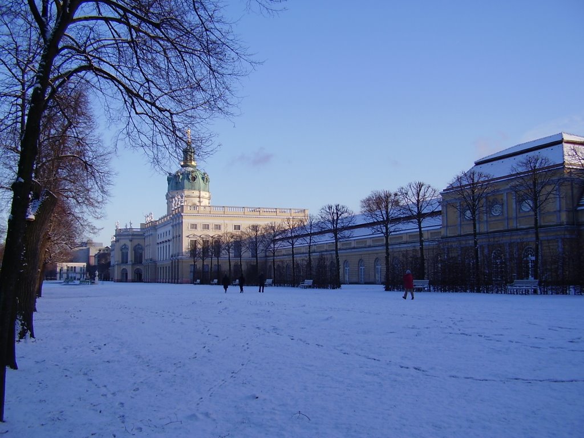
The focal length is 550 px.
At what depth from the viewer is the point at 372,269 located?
6038 centimetres

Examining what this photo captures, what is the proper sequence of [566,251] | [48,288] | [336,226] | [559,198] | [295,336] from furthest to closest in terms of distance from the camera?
[48,288]
[336,226]
[559,198]
[566,251]
[295,336]

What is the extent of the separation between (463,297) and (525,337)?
15.9 metres

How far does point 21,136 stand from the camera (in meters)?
10.0

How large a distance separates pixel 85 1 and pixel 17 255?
12.6 ft

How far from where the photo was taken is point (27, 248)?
12516 mm

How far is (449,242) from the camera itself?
48.2m

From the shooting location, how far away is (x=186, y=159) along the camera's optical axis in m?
10.3

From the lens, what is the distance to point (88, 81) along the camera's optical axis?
30.9 feet

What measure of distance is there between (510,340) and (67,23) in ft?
32.4

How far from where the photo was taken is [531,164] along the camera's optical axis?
39812 millimetres

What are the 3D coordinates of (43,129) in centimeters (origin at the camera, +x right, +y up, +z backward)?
(-519, 188, -1155)

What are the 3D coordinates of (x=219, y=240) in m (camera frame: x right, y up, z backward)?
(-10.26, -3.02, -78.00)

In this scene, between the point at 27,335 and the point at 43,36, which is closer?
the point at 43,36

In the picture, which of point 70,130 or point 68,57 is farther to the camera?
point 70,130

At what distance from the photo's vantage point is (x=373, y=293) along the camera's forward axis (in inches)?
1299

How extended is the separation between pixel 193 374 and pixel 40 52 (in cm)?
590

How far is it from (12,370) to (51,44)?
5742 millimetres

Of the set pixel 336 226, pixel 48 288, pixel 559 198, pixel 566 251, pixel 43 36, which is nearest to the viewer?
pixel 43 36

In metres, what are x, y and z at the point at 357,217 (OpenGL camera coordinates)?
(8.78, 0.27, -73.75)

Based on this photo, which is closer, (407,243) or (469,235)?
(469,235)

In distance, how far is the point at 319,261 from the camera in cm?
4847

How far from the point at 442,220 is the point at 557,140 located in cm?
1341
